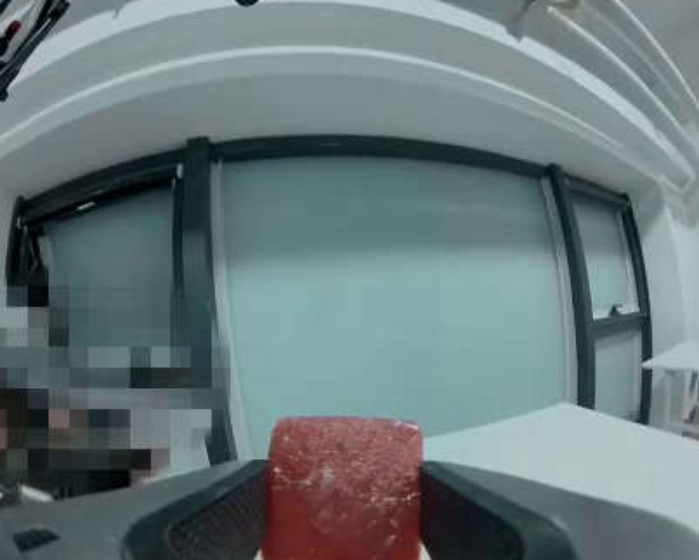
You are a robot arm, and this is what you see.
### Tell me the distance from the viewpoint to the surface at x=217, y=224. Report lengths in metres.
0.868 m

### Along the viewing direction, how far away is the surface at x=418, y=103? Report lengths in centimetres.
85.2 cm

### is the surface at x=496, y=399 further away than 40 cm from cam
yes

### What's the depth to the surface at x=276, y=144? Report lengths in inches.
36.9 in

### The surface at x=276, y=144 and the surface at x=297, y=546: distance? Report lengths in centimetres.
109.0 cm

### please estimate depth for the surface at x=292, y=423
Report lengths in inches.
3.6 in

